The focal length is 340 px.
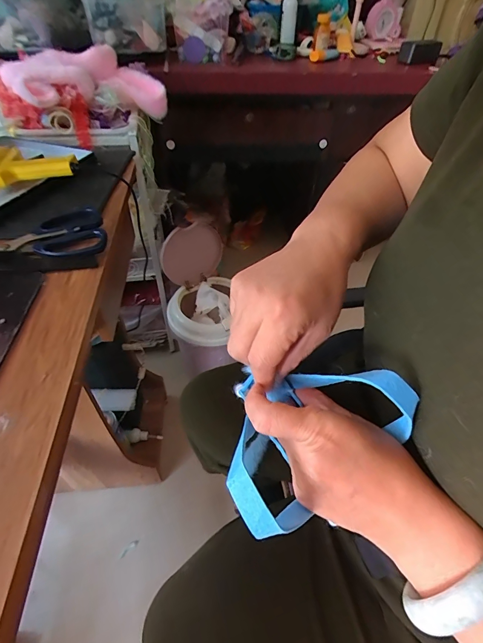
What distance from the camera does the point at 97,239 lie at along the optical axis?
39.5 centimetres

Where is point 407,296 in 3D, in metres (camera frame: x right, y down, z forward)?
(0.116, -0.017, 0.235)

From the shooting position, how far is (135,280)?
37.76 inches

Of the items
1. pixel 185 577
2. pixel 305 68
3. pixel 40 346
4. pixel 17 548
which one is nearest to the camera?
pixel 17 548

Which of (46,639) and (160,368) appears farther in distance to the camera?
(160,368)

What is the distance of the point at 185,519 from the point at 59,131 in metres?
0.919

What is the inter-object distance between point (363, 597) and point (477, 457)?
9.66 inches

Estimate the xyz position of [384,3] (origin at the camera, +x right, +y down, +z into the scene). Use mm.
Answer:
(481, -1073, 1133)

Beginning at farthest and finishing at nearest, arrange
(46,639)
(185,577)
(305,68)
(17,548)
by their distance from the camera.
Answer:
(305,68) > (46,639) > (185,577) > (17,548)

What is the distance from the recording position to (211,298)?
944mm

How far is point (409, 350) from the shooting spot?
0.223m

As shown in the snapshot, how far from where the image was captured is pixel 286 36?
100.4 centimetres

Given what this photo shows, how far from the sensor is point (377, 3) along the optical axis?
3.709 ft

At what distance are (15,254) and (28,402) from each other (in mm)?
204

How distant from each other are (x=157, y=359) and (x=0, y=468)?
0.934 metres

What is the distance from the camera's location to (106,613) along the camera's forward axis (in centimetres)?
69.7

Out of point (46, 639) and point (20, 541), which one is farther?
point (46, 639)

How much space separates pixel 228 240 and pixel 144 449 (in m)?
1.030

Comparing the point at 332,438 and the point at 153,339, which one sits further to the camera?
the point at 153,339

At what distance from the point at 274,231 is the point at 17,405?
5.047 ft

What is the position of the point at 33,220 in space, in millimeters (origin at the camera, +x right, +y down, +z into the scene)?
(-261, -128, 424)

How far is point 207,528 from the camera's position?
81.5cm

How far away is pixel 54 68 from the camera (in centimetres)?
75.8
